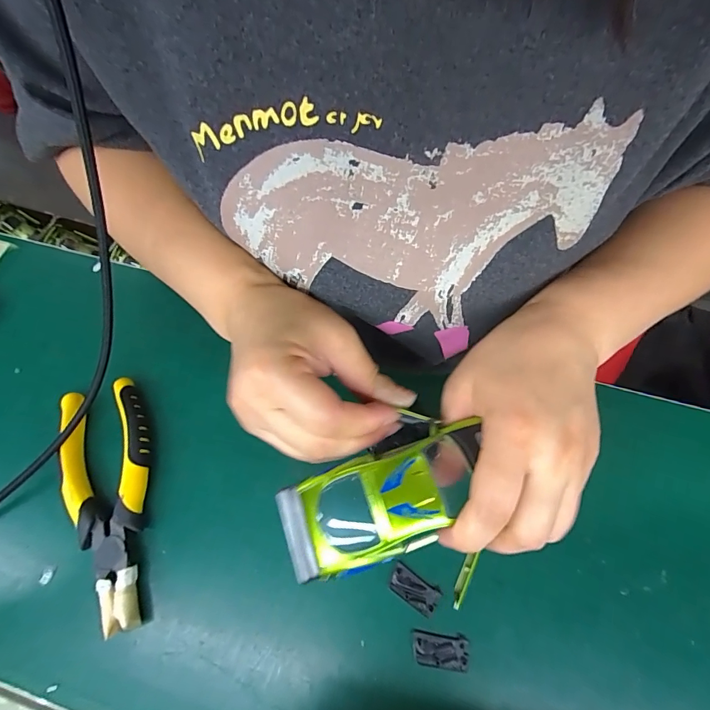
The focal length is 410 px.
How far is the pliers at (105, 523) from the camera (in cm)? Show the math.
Edges: (115, 379), (115, 632)
Real size across the view ≈ 17.4 cm
Size in the image = 632 - 379 = 253 px
Depth = focal length * real size / size in the image = 410 * 17.4 / 253 = 28.2 cm
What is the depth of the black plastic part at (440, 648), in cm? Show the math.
Edges: (412, 647), (469, 655)
Real size across the view ≈ 3.5 cm
Size in the image = sqrt((469 - 412)^2 + (655 - 647)^2) = 58 px
Depth = focal length * real size / size in the image = 410 * 3.5 / 58 = 24.7 cm
